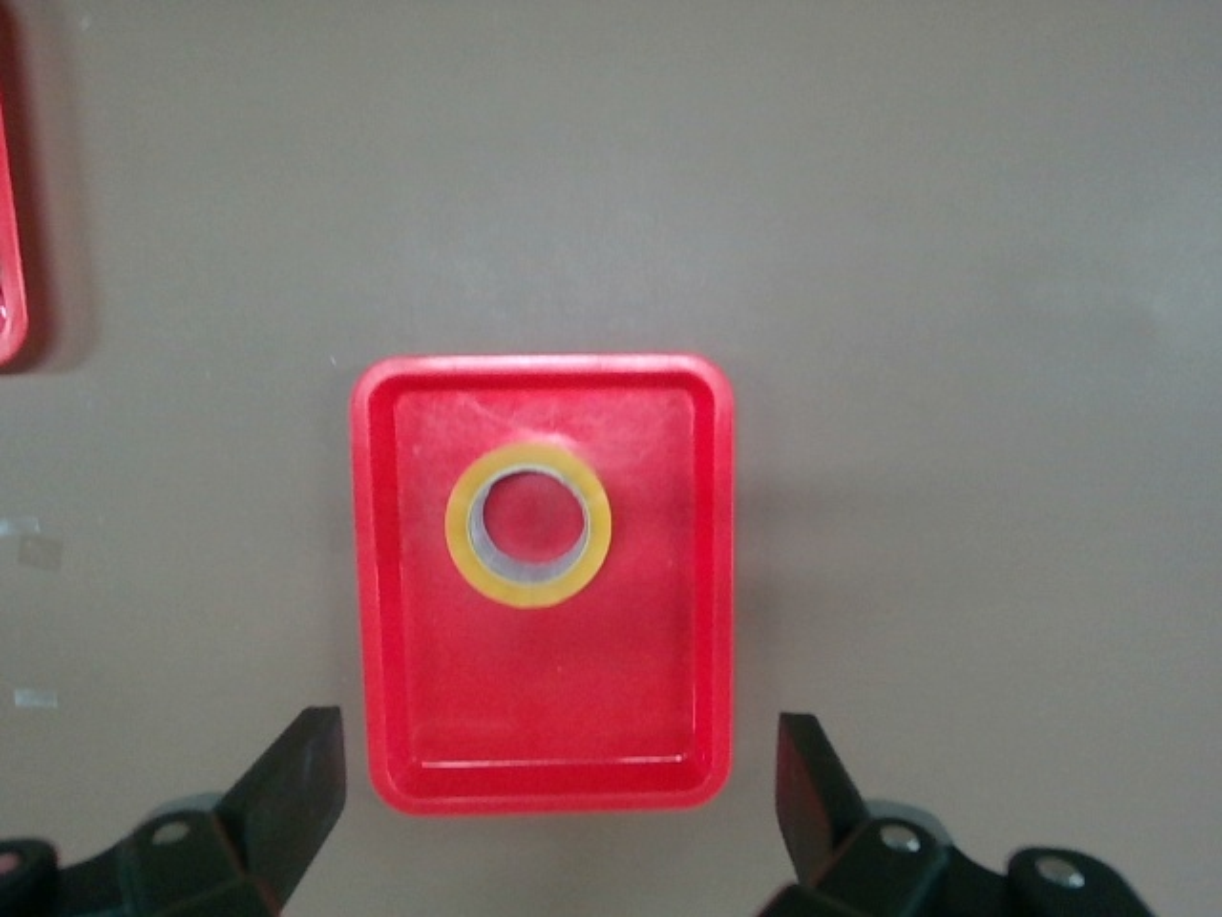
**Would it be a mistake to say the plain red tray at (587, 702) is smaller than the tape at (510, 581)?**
yes

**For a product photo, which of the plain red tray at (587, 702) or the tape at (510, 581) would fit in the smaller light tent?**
the tape

